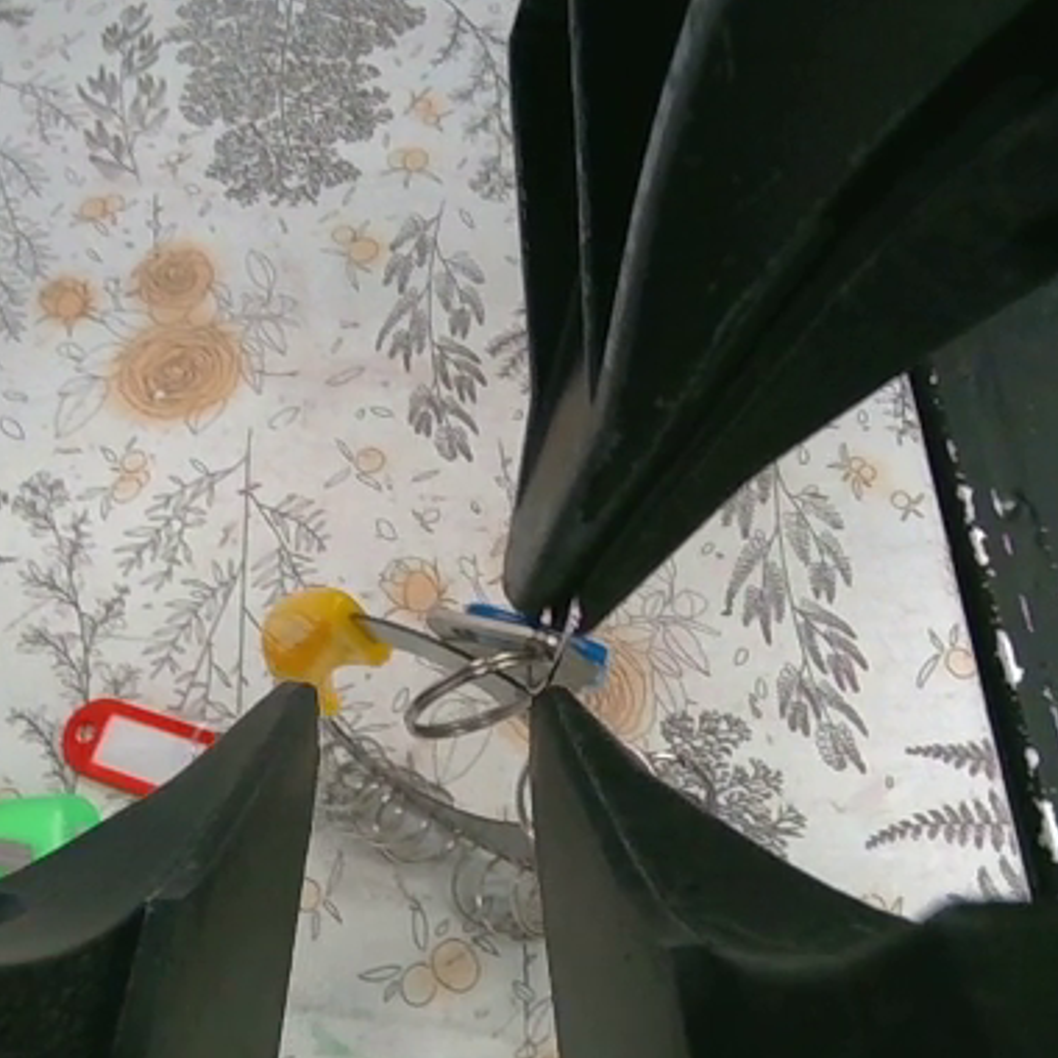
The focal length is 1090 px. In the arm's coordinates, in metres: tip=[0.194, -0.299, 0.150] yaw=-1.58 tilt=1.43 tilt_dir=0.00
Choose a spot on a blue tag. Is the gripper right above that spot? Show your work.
Blue tag: pixel (522, 633)
Where the gripper would land: (475, 936)
Gap right in the image ≈ 0.015 m
Gap up in the image ≈ 0.011 m
Image right, in the arm's axes = (cos(yaw), sin(yaw)) = (cos(-1.58), sin(-1.58)) = (-0.009, -1.000)
Image up, in the arm's axes = (-sin(yaw), cos(yaw)) = (1.000, -0.009)
Move = gap right × image right + gap up × image up = 0.015 × (-0.009, -1.000) + 0.011 × (1.000, -0.009) = (0.011, -0.015) m
Goal = tip + move = (0.194, -0.299) + (0.011, -0.015) = (0.205, -0.314) m
Length of the move = √(0.011² + (-0.015)²) = 0.019 m
Lined up (within 0.02 m)? 0.019 < 0.02, so yes
